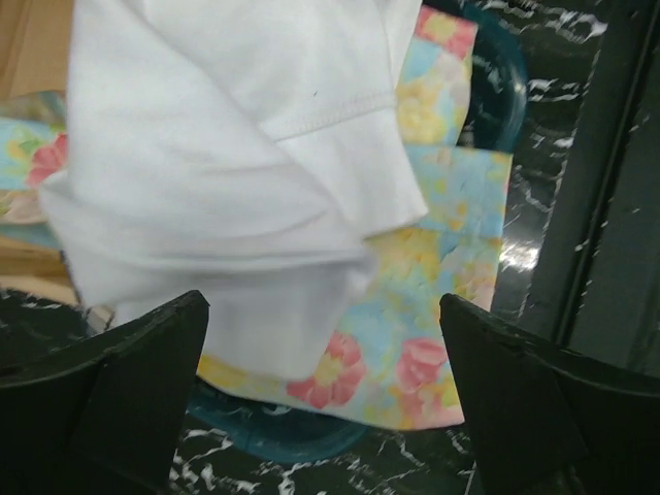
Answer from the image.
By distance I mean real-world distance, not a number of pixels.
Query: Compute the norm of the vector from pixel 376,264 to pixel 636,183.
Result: 27.2 centimeters.
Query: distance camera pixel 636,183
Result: 33.9 centimeters.
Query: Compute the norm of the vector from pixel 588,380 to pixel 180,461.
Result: 40.4 centimeters.
